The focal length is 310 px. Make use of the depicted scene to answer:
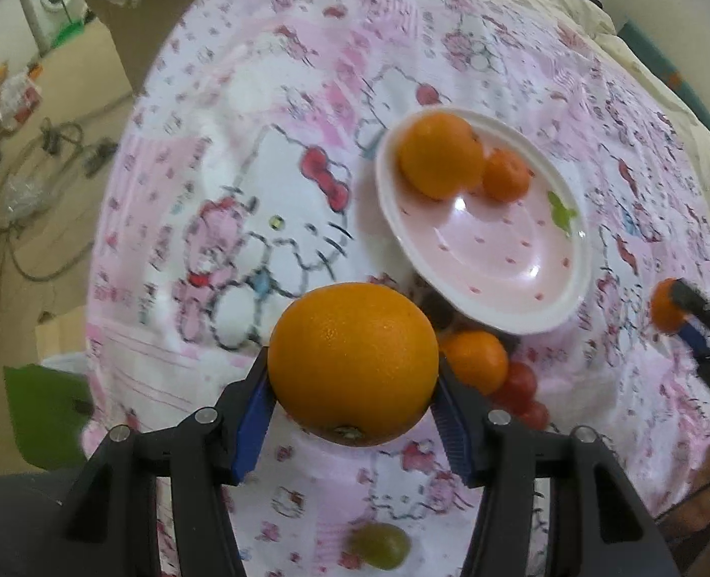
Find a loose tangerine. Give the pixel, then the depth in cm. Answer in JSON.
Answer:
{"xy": [476, 360], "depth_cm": 16.2}

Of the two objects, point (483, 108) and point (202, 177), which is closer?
point (202, 177)

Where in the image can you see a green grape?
(382, 545)

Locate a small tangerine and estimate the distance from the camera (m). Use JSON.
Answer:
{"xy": [505, 174], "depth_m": 0.212}

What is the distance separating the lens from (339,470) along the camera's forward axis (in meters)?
0.15

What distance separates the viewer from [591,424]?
0.19 meters

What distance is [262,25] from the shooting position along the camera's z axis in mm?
214

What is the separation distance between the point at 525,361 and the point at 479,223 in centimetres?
11.1

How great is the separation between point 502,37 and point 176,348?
57.1cm

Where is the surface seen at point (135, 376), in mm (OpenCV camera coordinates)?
(-126, 52, 142)

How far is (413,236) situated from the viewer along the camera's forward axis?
0.655 ft

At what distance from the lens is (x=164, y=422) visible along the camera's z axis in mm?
131

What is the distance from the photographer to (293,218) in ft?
0.55

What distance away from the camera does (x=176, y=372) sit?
0.14 m

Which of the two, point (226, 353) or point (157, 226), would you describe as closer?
point (226, 353)

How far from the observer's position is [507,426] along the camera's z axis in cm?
6.8

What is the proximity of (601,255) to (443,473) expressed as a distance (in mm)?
242

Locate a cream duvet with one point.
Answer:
(577, 9)

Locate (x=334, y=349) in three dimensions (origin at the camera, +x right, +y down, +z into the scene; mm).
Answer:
(-6, 18, 90)

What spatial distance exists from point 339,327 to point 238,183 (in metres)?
0.12

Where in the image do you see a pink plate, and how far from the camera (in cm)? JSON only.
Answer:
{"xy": [492, 277], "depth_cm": 21.3}

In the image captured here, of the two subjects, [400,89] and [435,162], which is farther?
[400,89]

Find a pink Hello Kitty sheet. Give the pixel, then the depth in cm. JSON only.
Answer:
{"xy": [259, 236], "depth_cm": 16.0}
